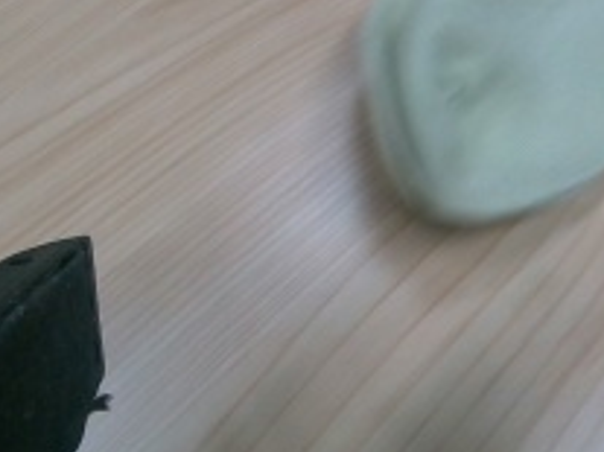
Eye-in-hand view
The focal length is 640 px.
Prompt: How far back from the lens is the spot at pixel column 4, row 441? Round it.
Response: It's about 7 cm away.

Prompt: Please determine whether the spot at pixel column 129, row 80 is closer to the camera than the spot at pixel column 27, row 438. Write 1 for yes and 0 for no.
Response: 0

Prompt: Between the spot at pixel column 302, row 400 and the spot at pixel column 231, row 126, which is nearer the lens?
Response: The spot at pixel column 302, row 400, I think.

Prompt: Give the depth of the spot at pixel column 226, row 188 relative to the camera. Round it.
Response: It's about 16 cm away.

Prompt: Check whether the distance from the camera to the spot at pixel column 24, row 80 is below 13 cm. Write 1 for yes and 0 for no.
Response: 0

